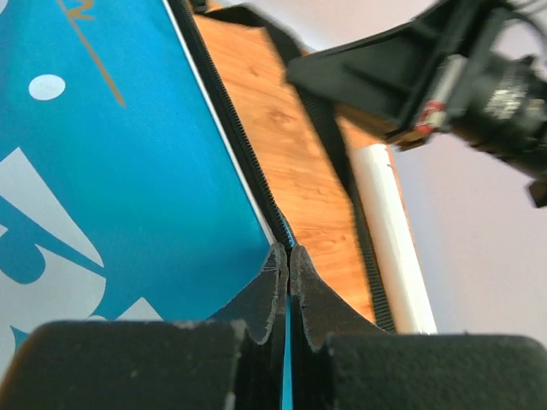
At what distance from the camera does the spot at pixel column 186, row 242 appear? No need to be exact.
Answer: approximately 6 inches
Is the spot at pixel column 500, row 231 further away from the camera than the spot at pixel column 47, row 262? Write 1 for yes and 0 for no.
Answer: 1
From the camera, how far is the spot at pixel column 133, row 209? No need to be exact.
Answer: approximately 7 inches
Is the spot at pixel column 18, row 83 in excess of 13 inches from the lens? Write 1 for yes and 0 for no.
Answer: 0
